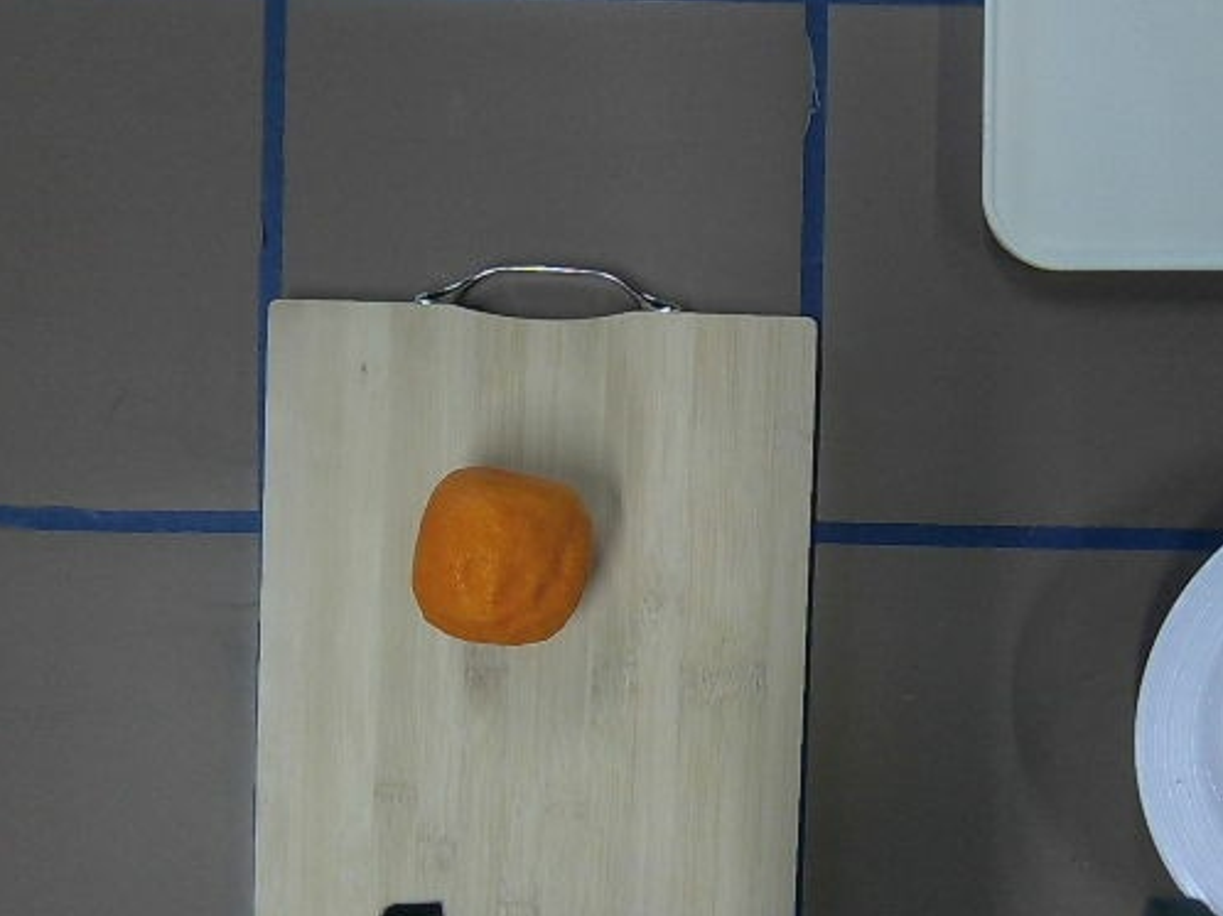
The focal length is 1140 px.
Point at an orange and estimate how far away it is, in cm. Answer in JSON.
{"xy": [504, 541], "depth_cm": 44.1}
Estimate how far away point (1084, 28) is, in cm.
50.1
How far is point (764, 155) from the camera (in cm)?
51.0
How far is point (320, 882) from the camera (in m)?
0.519
